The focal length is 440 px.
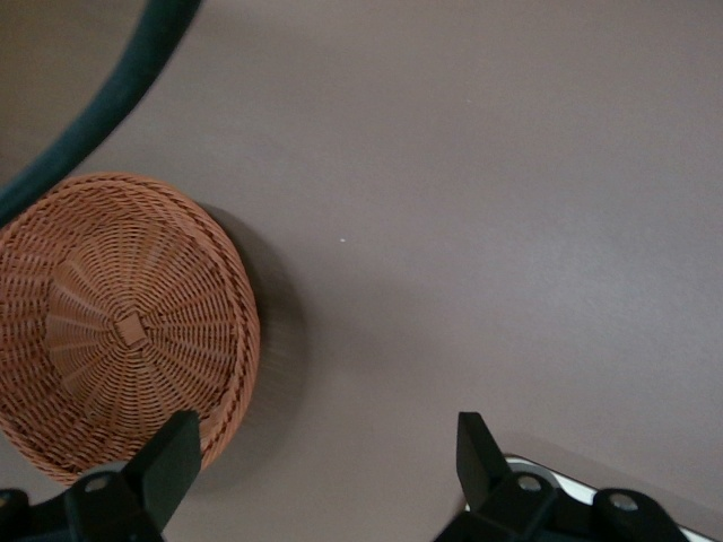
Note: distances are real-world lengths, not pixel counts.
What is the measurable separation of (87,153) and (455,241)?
277mm

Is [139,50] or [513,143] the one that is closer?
[139,50]

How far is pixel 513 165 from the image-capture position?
14.77 inches

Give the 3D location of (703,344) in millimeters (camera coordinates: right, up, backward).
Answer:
(274, -55, -353)

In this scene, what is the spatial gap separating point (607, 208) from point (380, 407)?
0.260 m

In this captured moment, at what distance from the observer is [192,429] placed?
0.142 metres

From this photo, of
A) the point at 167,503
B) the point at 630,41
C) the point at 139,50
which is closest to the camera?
the point at 167,503

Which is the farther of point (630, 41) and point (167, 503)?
point (630, 41)

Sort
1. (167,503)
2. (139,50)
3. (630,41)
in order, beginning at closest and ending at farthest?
(167,503), (139,50), (630,41)

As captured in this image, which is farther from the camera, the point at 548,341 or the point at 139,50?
the point at 548,341

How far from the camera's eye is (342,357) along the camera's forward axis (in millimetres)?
406

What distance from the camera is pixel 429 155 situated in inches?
15.26

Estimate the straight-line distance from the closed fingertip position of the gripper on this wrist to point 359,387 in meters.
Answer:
0.246

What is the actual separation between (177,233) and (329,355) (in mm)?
188

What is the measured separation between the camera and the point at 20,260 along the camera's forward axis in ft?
1.384

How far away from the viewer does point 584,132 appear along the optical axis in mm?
364

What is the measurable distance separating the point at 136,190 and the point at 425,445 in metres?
0.342

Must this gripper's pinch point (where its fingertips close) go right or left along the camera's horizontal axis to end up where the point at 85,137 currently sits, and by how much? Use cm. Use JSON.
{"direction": "left", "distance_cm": 14.2}

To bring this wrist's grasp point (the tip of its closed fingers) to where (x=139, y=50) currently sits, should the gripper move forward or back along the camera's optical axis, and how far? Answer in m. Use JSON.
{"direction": "forward", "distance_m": 0.019}

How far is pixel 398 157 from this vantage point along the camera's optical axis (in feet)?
1.288

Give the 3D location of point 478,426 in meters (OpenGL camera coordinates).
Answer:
(0.035, -0.046, -0.134)

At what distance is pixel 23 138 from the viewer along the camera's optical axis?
18.13 inches

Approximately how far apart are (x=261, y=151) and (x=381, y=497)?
0.342m

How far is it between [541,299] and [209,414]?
32.1cm

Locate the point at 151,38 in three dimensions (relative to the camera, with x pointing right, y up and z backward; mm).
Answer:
(-86, 96, -175)

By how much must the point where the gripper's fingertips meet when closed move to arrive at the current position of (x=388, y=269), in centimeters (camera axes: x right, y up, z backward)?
(3.3, 5.9, -23.3)

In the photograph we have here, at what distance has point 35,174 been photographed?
0.777ft
